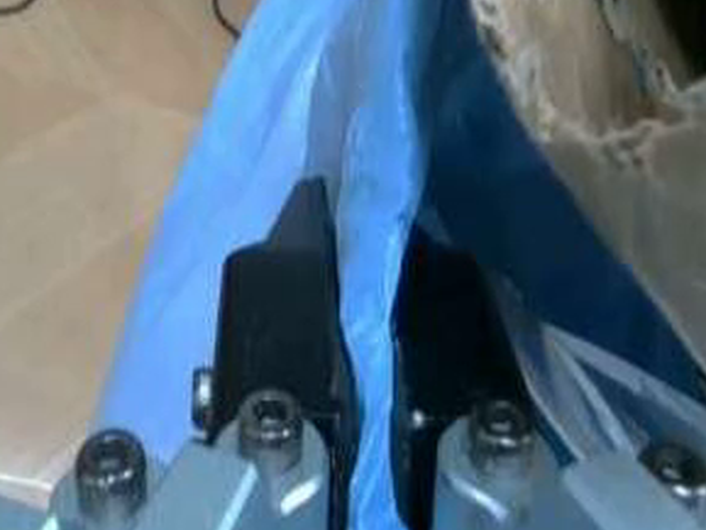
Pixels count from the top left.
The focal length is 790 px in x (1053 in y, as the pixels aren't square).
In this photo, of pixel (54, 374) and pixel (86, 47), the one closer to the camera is pixel (54, 374).
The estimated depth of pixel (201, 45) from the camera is 1.081 metres.
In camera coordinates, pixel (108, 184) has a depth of 0.957 metres.
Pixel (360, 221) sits 0.113 metres from the camera.
